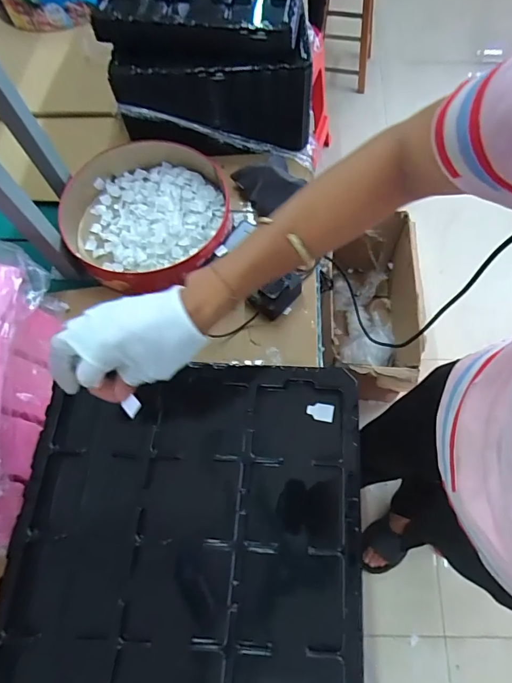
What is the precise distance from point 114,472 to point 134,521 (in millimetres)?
61

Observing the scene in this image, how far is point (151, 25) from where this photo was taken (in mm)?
697

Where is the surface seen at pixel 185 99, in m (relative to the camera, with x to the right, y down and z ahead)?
(-0.120, -0.426, 0.758)

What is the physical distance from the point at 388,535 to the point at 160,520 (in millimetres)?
906

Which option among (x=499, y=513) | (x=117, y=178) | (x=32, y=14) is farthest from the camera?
(x=32, y=14)

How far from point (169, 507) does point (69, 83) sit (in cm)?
95.9

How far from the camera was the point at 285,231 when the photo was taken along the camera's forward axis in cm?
37.7

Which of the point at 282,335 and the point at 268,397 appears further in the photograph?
the point at 282,335

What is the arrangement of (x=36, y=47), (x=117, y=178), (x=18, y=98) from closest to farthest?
(x=18, y=98) → (x=117, y=178) → (x=36, y=47)

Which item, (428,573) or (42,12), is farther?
(428,573)

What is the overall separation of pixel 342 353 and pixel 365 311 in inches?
9.36

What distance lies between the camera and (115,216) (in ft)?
2.600

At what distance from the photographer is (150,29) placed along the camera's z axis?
69.9cm

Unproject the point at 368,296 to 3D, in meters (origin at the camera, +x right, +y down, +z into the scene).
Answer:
(0.392, -0.155, 1.450)

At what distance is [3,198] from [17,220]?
0.042m

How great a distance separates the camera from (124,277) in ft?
2.273

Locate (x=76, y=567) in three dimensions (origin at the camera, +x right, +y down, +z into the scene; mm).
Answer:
(-169, 215, 432)

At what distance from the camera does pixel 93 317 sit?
0.407 m

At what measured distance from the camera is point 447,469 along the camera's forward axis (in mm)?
451

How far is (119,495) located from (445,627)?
3.607 ft

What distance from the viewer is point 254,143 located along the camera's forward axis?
78.8cm

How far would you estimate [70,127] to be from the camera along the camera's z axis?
904 mm

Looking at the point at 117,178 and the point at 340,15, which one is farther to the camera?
the point at 340,15
